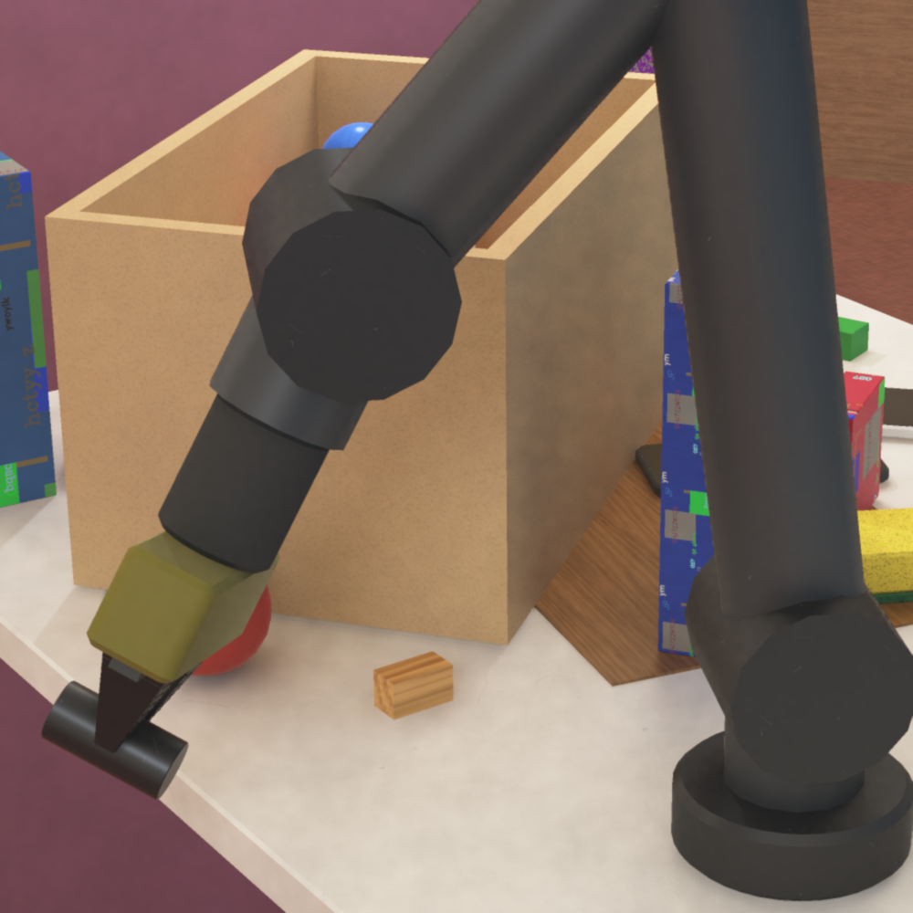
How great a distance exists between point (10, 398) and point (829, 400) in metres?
0.629

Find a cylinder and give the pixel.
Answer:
(134, 757)

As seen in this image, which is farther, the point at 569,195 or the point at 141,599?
the point at 569,195

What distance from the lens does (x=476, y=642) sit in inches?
55.72

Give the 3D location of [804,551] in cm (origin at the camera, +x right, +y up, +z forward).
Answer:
(15.1, -4.1, 112.7)

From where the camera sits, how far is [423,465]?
1382mm

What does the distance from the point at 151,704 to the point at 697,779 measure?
264mm

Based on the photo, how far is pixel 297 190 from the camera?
3.623ft

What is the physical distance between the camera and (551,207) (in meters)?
1.401

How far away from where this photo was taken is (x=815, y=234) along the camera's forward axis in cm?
107.9

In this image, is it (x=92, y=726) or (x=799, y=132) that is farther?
(x=92, y=726)

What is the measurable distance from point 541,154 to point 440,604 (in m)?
0.401

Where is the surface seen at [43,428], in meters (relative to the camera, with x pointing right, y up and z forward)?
(-0.252, 0.017, 1.586)

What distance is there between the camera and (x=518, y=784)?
1273 mm

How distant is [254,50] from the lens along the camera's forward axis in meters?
2.081

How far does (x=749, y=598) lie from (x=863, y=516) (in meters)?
0.355

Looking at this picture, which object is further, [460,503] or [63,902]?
[63,902]

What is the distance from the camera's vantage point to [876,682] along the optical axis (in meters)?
1.141
